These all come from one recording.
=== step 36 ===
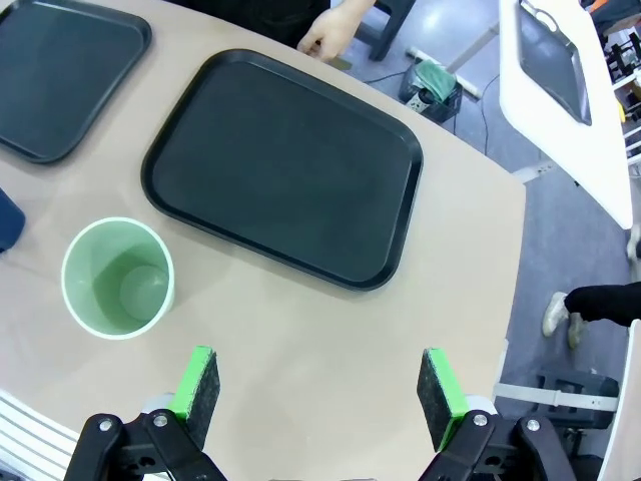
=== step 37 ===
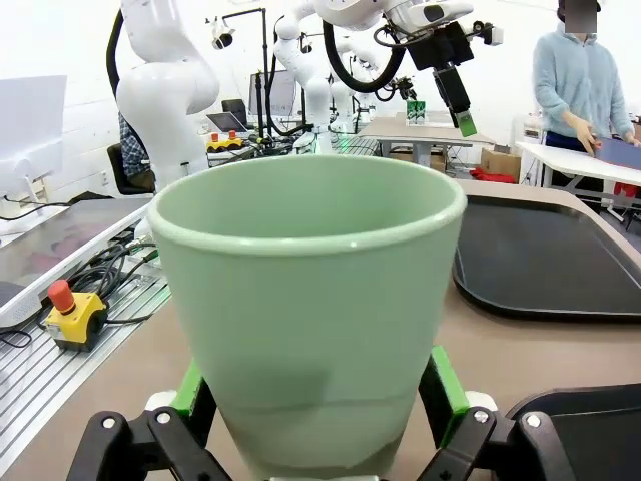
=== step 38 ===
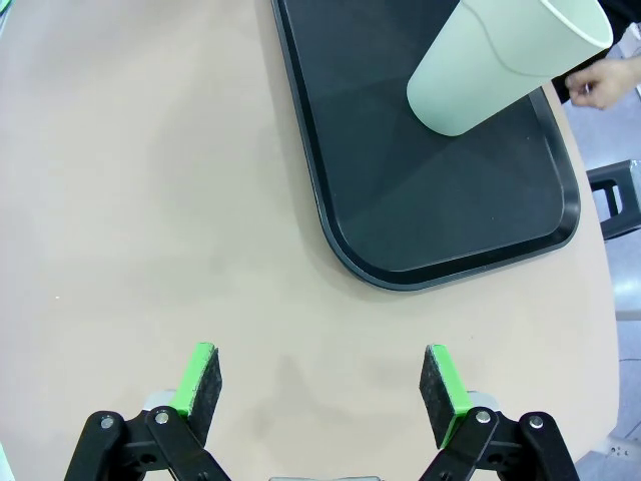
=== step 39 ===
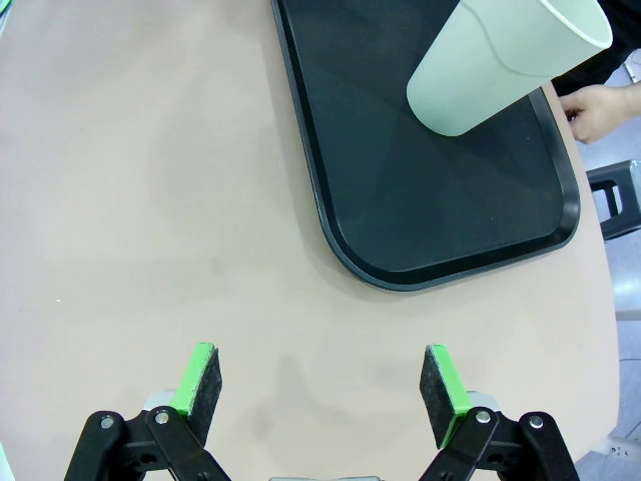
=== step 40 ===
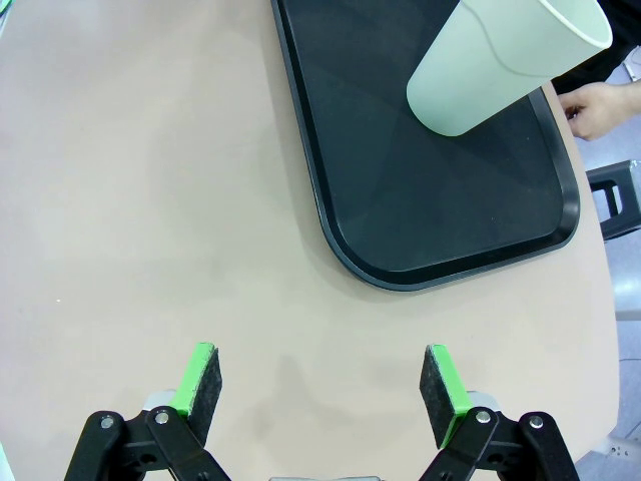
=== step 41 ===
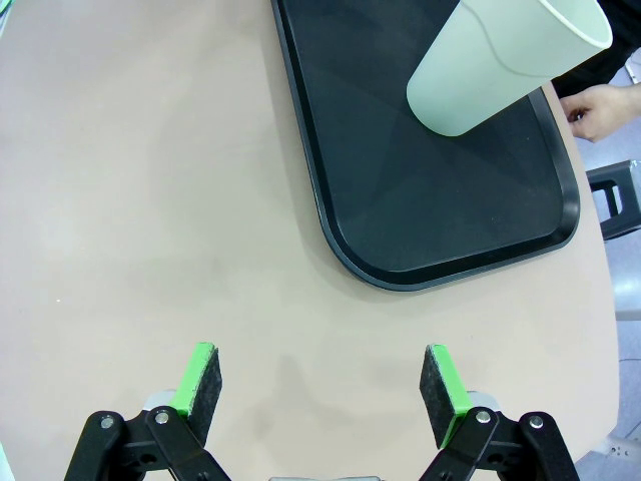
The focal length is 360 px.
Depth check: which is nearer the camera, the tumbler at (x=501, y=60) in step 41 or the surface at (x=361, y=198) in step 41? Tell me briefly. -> The tumbler at (x=501, y=60) in step 41 is in front.
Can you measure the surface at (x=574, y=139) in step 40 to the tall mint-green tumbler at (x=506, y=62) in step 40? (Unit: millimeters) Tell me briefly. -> Somewhere around 238 millimeters.
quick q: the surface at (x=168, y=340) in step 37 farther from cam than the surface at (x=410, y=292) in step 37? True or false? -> True
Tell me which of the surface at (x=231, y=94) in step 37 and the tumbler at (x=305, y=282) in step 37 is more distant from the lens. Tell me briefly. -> The surface at (x=231, y=94) in step 37 is further away.
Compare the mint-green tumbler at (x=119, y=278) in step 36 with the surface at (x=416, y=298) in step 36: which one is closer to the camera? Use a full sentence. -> It looks like the mint-green tumbler at (x=119, y=278) in step 36 is nearer.
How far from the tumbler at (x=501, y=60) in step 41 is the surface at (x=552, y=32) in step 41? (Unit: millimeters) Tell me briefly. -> 44 millimeters
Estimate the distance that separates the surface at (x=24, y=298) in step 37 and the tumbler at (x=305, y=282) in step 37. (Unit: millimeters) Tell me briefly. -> approx 690 millimeters
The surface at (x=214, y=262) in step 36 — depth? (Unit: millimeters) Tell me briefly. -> That's 412 millimeters.
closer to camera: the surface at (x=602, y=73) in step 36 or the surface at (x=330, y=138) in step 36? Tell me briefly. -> The surface at (x=330, y=138) in step 36 is nearer the lens.
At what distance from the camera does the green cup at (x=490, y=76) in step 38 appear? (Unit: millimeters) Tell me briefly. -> Around 189 millimeters.
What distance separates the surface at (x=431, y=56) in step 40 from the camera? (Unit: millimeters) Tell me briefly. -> The depth is 225 millimeters.
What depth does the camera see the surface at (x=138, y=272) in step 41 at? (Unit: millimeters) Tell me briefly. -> I'd estimate 225 millimeters.
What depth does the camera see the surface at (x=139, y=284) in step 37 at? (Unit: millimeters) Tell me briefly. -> It's 633 millimeters away.
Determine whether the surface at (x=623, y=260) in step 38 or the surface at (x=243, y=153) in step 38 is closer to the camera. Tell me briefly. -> The nearer one is the surface at (x=243, y=153) in step 38.
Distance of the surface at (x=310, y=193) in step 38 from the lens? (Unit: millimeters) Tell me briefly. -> It's about 257 millimeters away.
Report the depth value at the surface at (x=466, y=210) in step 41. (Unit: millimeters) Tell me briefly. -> Depth: 275 millimeters.
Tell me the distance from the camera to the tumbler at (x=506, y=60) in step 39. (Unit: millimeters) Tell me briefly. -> About 169 millimeters from the camera.
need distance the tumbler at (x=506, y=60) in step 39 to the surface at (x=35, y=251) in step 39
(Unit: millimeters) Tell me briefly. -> Just about 340 millimeters.
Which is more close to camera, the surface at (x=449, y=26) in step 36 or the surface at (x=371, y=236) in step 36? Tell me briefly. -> The nearer one is the surface at (x=371, y=236) in step 36.
